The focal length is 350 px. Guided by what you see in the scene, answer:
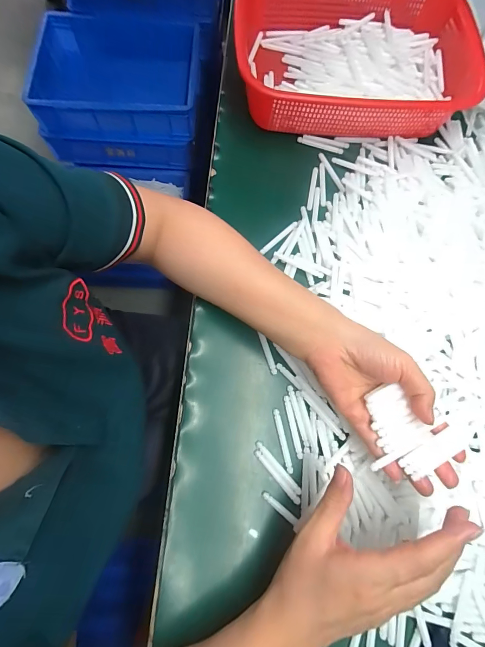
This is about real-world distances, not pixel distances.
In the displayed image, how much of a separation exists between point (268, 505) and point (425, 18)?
0.600 m

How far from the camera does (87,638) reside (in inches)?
20.27

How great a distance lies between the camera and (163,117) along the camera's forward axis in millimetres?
827

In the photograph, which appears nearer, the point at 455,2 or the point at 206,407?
the point at 206,407

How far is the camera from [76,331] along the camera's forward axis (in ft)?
0.843

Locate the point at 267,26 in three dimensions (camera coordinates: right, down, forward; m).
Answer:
(0.033, -0.395, 0.457)

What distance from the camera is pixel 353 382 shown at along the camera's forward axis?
29.9 cm

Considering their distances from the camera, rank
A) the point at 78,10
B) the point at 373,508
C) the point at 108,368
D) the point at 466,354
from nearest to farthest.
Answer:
1. the point at 108,368
2. the point at 373,508
3. the point at 466,354
4. the point at 78,10

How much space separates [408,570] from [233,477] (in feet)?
0.501

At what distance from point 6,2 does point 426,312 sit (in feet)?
6.697

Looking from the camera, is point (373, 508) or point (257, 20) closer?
point (373, 508)

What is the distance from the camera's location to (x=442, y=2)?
0.424 m

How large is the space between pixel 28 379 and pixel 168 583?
215 millimetres

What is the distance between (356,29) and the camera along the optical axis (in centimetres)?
44.7

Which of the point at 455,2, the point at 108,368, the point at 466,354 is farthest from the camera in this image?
the point at 455,2

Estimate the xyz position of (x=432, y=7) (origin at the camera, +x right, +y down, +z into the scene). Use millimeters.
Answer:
(237, -394, 430)

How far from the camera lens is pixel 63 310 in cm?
24.9

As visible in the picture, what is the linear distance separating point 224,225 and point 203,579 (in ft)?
1.020

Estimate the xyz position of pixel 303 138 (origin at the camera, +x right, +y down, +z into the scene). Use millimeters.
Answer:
(75, -229, 430)

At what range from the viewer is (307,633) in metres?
0.247

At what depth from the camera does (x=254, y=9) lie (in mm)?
435

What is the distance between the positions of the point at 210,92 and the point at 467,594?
1244 millimetres

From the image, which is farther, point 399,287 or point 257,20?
point 257,20
